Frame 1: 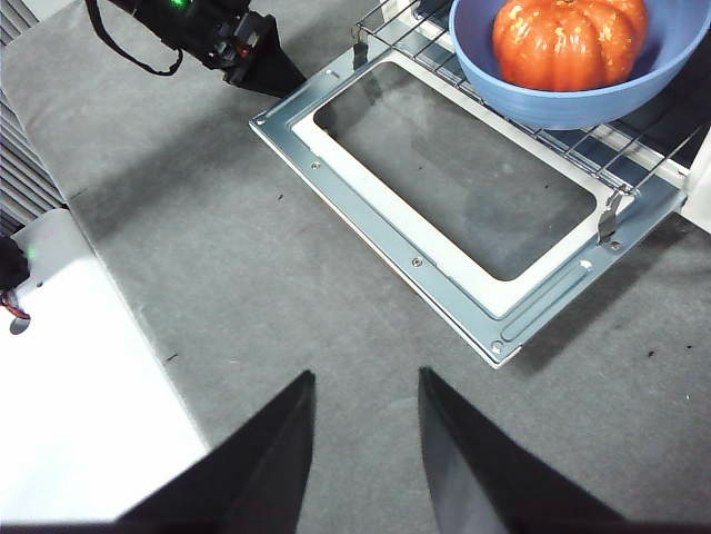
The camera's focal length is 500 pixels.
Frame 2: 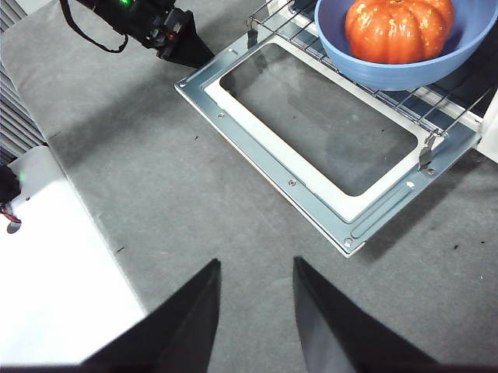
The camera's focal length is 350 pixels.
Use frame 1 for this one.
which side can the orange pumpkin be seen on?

right

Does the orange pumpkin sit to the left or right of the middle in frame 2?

right

